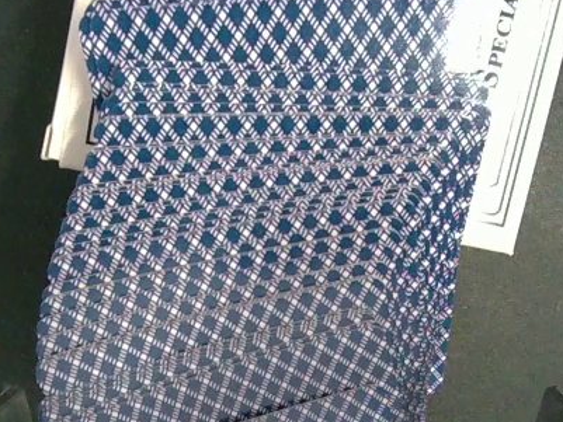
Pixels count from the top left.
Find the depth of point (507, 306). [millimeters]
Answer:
131 millimetres.
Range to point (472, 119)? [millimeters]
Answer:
93 millimetres.
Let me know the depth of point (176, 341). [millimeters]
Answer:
95 millimetres.
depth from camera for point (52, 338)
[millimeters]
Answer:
92 millimetres.
